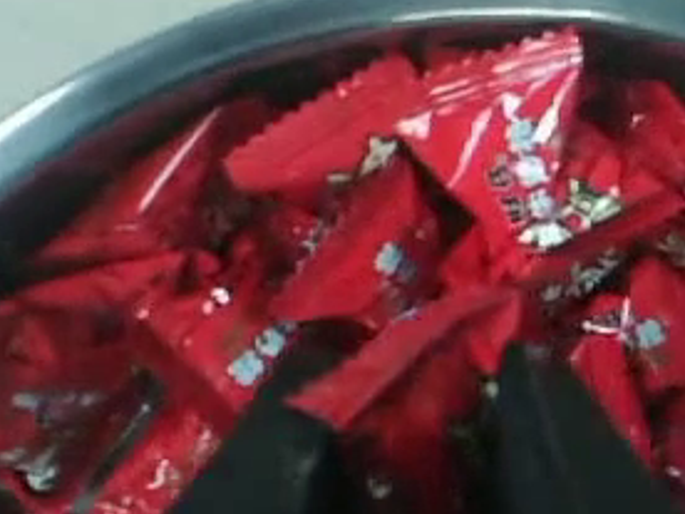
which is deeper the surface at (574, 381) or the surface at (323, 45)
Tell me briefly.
Looks like the surface at (323, 45).
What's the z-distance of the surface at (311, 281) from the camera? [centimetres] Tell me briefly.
17.8 centimetres or so.
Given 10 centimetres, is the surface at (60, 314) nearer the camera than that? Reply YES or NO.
NO
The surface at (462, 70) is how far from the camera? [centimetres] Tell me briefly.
I'd estimate 16.9 centimetres.
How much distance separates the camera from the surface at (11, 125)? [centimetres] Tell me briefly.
16.6 centimetres from the camera.
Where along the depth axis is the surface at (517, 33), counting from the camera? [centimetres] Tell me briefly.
Somewhere near 16.8 centimetres.
